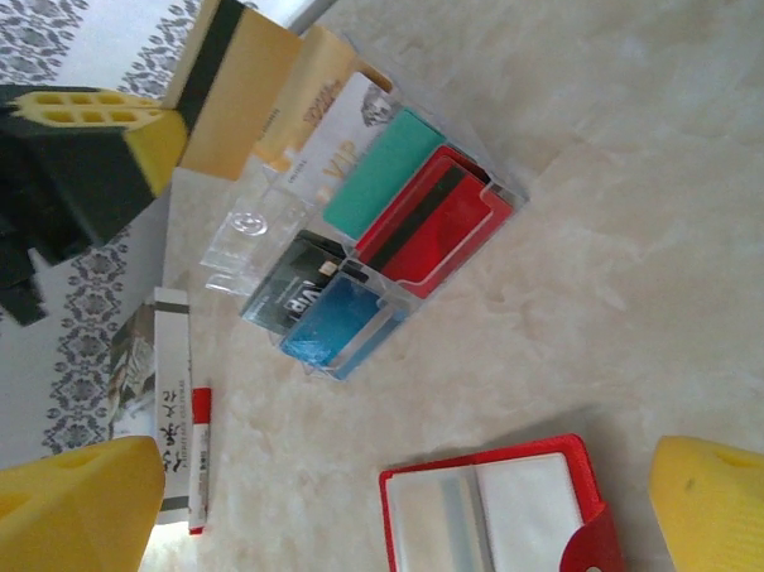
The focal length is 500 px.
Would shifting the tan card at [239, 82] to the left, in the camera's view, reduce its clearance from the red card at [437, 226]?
no
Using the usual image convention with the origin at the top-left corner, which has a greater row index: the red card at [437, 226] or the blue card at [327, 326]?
the blue card
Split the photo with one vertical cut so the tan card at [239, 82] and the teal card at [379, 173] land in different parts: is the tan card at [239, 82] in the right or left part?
left
